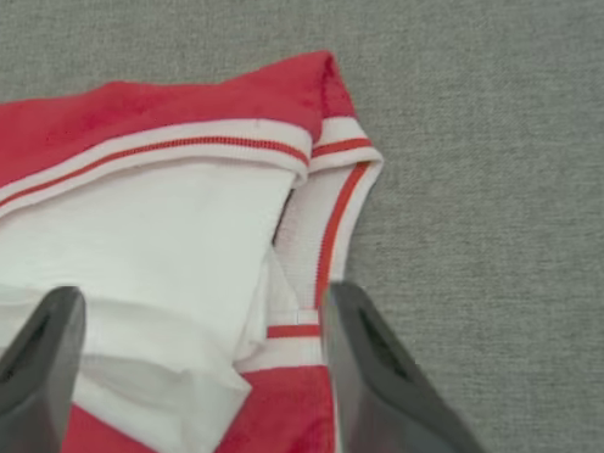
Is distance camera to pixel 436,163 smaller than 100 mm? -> no
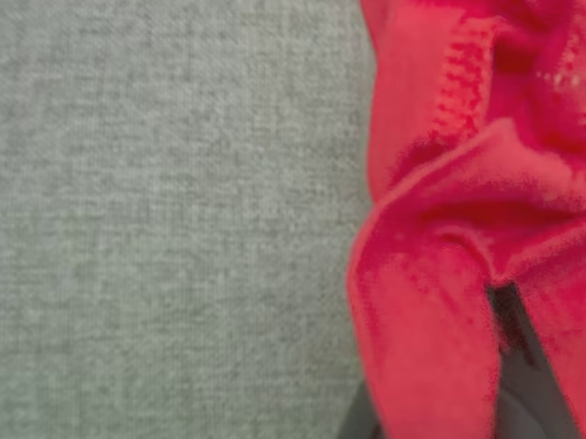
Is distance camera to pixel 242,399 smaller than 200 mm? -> yes
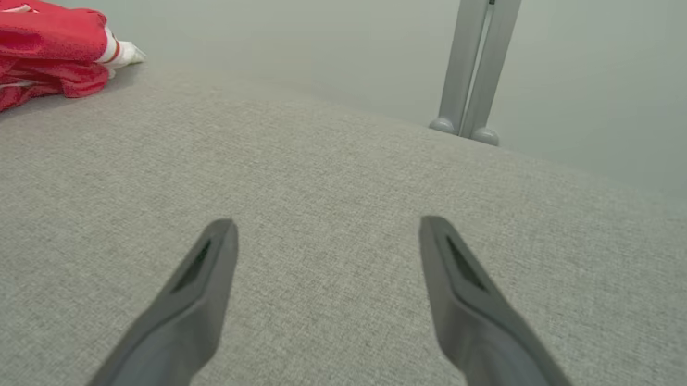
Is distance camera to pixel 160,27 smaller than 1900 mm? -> yes
